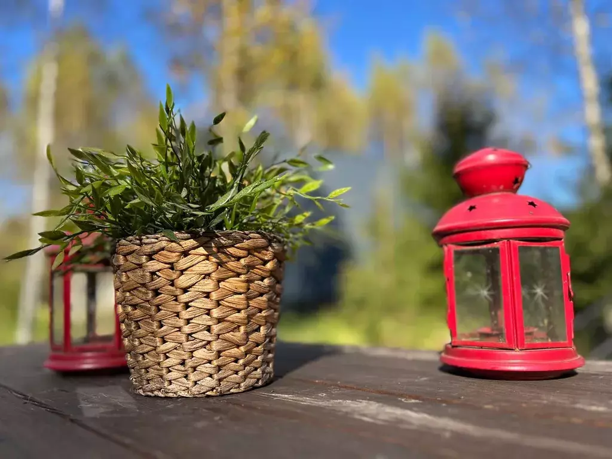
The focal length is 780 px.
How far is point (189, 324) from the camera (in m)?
0.607
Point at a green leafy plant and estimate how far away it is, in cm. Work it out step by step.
Pixel: (184, 188)
Edges: (38, 213), (349, 188)
Size in the image = √((349 − 38)² + (213 − 188)²) = 312 px
Actual size ≈ 25.2 cm
Distance from the camera = focal length × actual size / size in the image = 780 × 25.2 / 312 = 63.0 cm
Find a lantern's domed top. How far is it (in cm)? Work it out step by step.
Pixel: (495, 197)
Edges: (461, 189), (566, 219)
Size in the image = √((566 − 461)² + (219 − 189)²) = 109 px
Actual size ≈ 9.9 cm
Distance from the camera = focal length × actual size / size in the image = 780 × 9.9 / 109 = 70.8 cm
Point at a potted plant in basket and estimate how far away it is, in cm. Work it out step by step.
Pixel: (192, 253)
Edges: (167, 88), (226, 392)
Size in the image = √((226 − 167)² + (392 − 88)²) = 310 px
Actual size ≈ 24.7 cm
Distance from the camera = focal length × actual size / size in the image = 780 × 24.7 / 310 = 62.1 cm
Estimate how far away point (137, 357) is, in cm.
62.5
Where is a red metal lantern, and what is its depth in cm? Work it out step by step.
Pixel: (507, 275)
Edges: (486, 148), (521, 378)
Size in the image = √((521 − 486)² + (378 − 148)²) = 233 px
Actual size ≈ 20.5 cm
Distance from the camera = focal length × actual size / size in the image = 780 × 20.5 / 233 = 68.6 cm
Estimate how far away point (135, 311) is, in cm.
62.0
